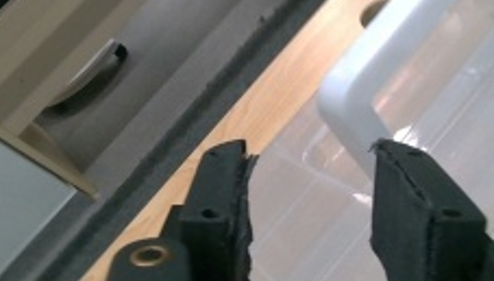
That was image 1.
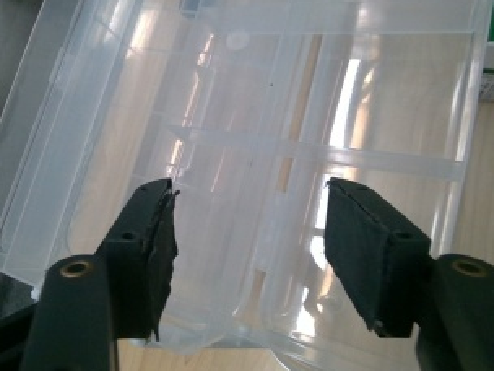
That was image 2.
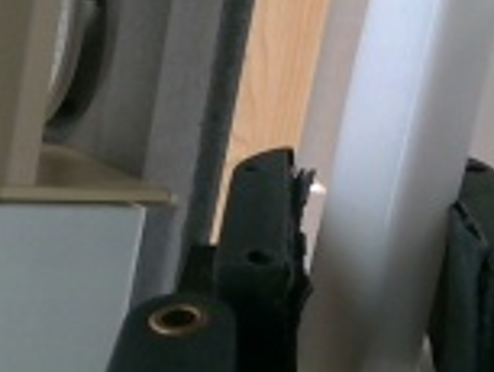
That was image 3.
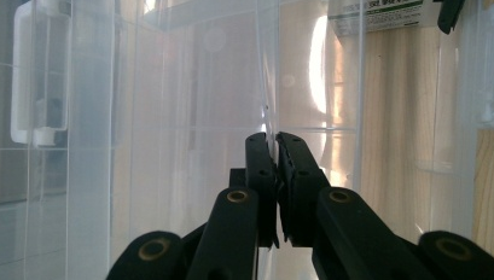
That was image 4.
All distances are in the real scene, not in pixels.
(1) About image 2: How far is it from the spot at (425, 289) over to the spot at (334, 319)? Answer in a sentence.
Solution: The straight-line distance between the spot at (425, 289) and the spot at (334, 319) is 0.24 m.
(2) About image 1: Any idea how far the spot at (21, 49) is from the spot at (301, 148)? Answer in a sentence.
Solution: The actual distance between the spot at (21, 49) and the spot at (301, 148) is close to 1.10 m.
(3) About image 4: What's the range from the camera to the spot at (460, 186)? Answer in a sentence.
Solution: The picture puts the spot at (460, 186) at a depth of 0.22 m.
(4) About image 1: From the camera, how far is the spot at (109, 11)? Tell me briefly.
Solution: The spot at (109, 11) is at a depth of 1.42 m.
